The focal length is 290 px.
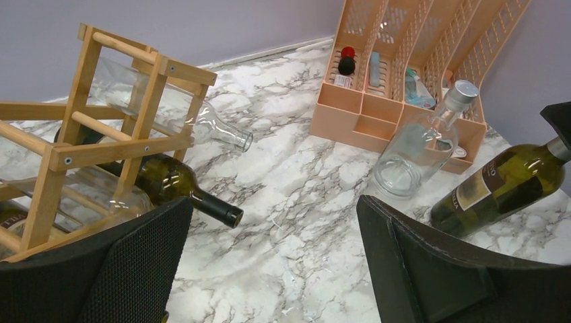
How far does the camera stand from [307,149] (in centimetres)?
58.7

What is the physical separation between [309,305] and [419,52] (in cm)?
65.4

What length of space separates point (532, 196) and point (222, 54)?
2.172 feet

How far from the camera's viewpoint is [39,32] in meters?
0.497

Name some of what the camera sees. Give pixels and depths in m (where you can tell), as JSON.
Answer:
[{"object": "dark green wine bottle", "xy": [501, 185], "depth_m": 0.391}, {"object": "rack", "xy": [101, 154], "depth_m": 0.298}, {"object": "clear bottle", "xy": [209, 128]}]

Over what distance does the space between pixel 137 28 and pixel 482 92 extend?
31.67 inches

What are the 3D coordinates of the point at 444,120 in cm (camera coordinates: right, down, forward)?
(22.1, -6.4, 40.9)

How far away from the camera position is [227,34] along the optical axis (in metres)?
0.675

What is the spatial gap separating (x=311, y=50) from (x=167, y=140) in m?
0.522

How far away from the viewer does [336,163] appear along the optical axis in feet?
1.890

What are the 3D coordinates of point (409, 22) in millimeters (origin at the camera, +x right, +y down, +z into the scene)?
(285, -335, 679)

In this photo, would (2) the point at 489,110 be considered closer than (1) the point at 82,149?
No

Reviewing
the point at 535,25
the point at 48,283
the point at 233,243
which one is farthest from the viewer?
the point at 535,25

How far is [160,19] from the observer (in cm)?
57.5

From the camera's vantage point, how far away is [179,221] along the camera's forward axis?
0.435 feet

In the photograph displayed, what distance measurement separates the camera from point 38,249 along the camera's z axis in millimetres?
277

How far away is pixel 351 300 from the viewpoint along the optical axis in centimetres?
43.9

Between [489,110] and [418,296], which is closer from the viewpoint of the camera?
[418,296]
